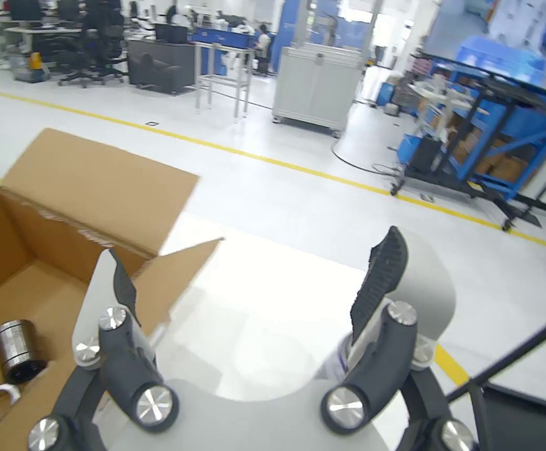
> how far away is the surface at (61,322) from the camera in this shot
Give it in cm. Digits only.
35.4
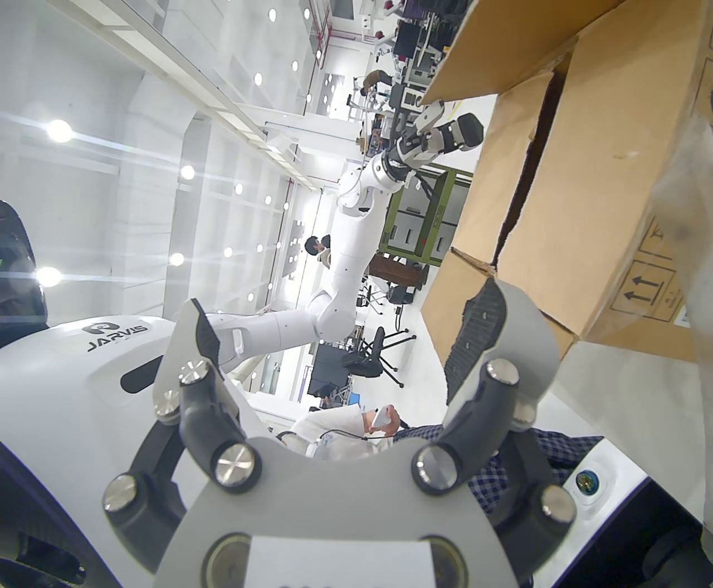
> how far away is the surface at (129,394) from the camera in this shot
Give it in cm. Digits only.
26.1
